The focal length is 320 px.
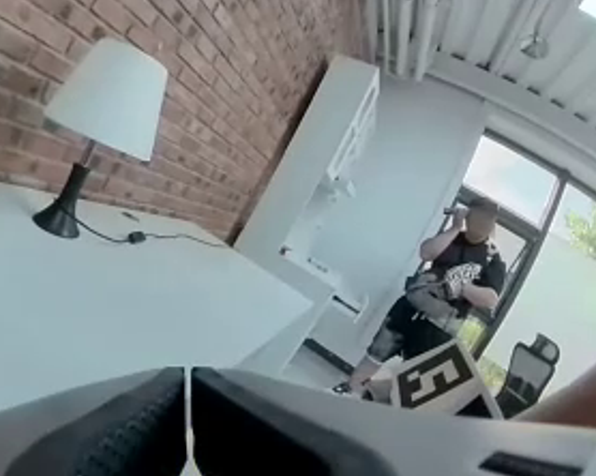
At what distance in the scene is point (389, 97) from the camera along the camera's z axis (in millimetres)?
2872

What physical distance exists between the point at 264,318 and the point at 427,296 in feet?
5.126

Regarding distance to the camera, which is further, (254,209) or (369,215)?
(369,215)

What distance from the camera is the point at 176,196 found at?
3.899 ft

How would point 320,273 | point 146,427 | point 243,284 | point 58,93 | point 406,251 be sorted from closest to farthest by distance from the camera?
1. point 146,427
2. point 58,93
3. point 243,284
4. point 320,273
5. point 406,251

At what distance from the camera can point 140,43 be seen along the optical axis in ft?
2.213

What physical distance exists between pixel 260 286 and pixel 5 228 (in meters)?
0.749

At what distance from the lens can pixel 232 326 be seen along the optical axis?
62.1 centimetres

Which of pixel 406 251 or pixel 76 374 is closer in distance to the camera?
pixel 76 374

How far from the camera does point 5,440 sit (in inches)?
1.88

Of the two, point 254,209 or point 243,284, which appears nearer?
point 243,284

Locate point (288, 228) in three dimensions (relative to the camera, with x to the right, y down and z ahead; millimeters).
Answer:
(-50, -52, 1808)

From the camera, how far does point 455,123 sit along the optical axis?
2.825m

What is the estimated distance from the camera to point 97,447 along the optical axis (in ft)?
0.188

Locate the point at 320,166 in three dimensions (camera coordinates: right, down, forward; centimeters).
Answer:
(12.8, -38.0, 177.7)

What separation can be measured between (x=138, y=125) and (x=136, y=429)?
0.506m

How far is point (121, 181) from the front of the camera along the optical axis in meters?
0.865

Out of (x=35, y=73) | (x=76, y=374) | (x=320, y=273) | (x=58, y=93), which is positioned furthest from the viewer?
(x=320, y=273)

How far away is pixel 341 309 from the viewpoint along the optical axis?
2.117 meters

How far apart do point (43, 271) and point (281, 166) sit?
59.81 inches

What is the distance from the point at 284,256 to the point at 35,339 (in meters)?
1.583

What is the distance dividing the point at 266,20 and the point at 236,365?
3.958 feet

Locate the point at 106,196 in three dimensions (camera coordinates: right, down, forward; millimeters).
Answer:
(-553, -120, 835)
